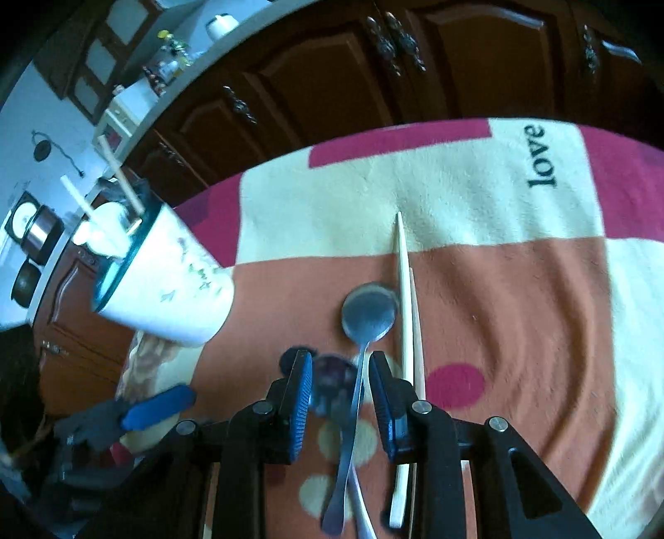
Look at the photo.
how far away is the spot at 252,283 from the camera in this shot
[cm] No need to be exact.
about 24 cm
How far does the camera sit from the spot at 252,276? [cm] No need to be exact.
about 24 cm
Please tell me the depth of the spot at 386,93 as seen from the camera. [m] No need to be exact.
about 0.41 m
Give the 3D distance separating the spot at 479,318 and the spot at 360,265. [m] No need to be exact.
about 0.09 m
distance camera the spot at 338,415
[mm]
about 142 mm
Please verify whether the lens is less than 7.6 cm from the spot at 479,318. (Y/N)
N
